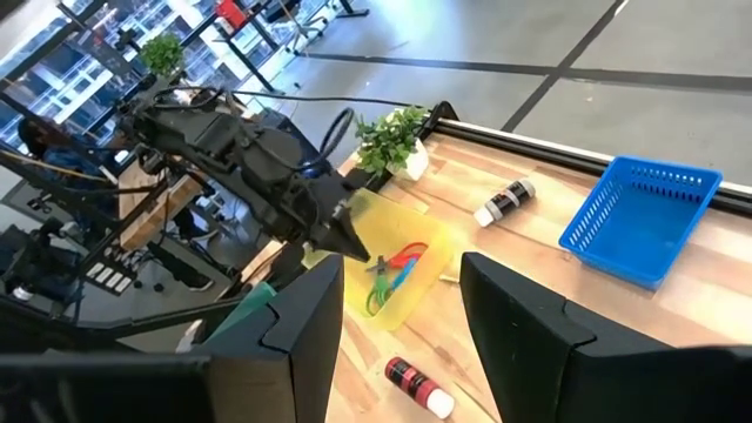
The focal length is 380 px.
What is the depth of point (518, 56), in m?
2.282
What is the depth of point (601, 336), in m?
0.063
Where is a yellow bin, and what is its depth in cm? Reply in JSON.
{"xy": [393, 227], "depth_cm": 73.8}
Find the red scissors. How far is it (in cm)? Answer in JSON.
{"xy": [395, 260], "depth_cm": 68.0}
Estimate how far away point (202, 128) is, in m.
0.494
